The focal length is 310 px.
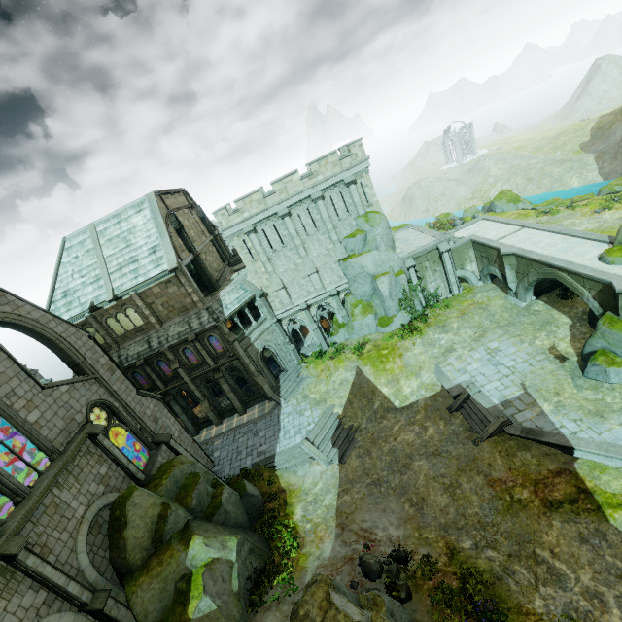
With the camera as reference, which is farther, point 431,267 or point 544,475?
point 431,267

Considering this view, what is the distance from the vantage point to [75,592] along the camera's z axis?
12.5m

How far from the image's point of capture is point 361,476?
20.6 metres

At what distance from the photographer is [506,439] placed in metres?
17.8

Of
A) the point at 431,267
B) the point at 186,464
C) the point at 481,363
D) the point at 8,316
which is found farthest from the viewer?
the point at 431,267

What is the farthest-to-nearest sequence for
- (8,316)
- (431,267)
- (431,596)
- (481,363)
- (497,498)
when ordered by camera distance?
1. (431,267)
2. (481,363)
3. (497,498)
4. (8,316)
5. (431,596)

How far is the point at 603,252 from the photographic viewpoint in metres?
19.3

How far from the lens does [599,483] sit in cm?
1481

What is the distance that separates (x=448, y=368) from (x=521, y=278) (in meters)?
9.53

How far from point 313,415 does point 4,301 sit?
67.8 feet

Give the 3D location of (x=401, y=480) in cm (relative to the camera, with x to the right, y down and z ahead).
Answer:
(565, 1054, 1933)

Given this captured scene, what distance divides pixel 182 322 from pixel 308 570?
19.9 metres

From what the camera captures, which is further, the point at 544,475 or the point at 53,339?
the point at 53,339

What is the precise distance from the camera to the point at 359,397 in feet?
83.2

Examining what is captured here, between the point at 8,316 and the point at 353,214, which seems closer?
the point at 8,316

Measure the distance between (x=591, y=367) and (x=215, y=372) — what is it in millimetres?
26971

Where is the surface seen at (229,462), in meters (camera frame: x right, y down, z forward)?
(-6.60, 12.29, 25.30)

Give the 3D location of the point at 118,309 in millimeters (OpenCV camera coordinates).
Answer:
(-16293, -123, 26266)

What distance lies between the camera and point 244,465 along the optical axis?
24344mm

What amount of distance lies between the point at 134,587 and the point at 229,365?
16376 mm

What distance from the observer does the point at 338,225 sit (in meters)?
28.3

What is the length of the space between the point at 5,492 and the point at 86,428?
3930 millimetres

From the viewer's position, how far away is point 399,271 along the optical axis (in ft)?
93.8
